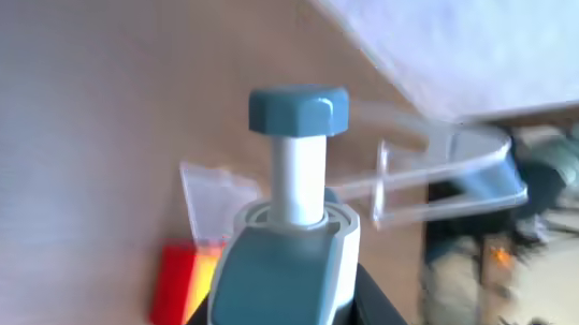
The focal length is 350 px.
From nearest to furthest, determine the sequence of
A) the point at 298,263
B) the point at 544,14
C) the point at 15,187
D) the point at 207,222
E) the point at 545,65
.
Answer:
the point at 298,263 < the point at 15,187 < the point at 207,222 < the point at 544,14 < the point at 545,65

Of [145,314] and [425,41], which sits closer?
[145,314]

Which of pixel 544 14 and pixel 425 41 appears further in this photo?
pixel 425 41

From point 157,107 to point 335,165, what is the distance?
385 millimetres

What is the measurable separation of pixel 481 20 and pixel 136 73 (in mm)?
566

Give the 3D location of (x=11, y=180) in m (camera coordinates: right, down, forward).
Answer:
(-0.210, 0.014, 0.258)

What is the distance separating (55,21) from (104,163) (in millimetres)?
124

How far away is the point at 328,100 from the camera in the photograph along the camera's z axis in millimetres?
64

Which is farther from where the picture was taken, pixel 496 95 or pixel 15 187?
pixel 496 95

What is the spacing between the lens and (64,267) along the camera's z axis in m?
0.290

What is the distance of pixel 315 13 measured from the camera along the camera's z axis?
1.942 feet

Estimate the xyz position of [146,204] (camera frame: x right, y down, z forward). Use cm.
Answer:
(-14.4, 4.2, 35.0)

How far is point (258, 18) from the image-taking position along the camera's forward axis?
47.7 cm

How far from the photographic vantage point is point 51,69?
0.908 feet

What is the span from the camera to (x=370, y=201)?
0.783 m

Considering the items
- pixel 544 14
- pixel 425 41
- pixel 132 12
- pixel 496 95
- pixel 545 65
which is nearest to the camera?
pixel 132 12

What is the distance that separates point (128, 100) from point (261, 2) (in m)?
0.251

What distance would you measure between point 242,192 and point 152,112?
159 mm

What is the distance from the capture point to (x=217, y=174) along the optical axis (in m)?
0.424

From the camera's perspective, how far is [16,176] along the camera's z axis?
26.1 cm

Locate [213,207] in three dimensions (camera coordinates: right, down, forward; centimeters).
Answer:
(-9.1, 5.4, 41.8)

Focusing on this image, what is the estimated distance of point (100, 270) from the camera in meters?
0.314

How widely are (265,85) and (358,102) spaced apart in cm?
30.0
